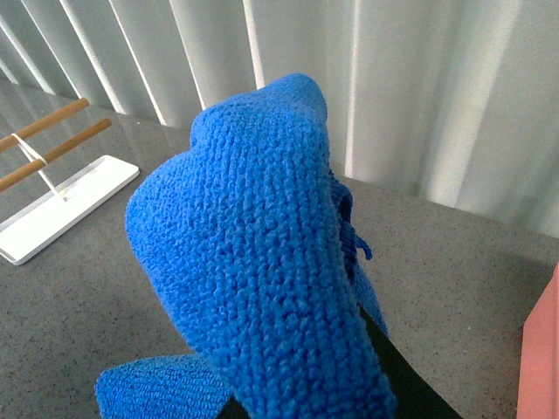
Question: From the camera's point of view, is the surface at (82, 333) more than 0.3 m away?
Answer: Yes

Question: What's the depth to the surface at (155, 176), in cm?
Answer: The surface at (155, 176) sits about 8.0 cm away.

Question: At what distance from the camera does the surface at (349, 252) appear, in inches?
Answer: Roughly 4.0 in.

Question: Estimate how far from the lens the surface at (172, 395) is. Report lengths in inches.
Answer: Its depth is about 4.1 in.

